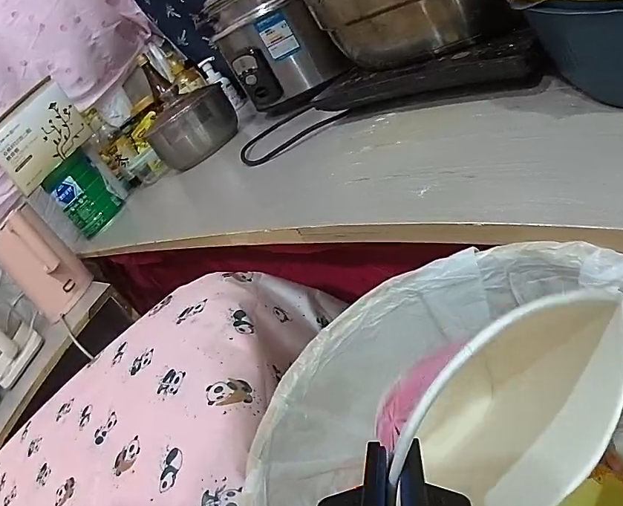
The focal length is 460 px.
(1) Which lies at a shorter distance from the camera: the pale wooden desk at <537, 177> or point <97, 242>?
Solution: That would be the pale wooden desk at <537, 177>.
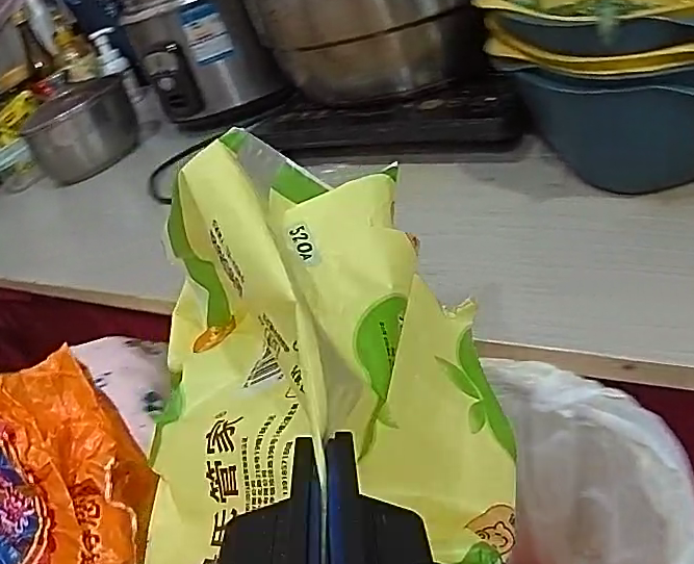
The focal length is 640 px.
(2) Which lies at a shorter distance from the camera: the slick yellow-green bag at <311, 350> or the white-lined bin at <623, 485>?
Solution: That would be the slick yellow-green bag.
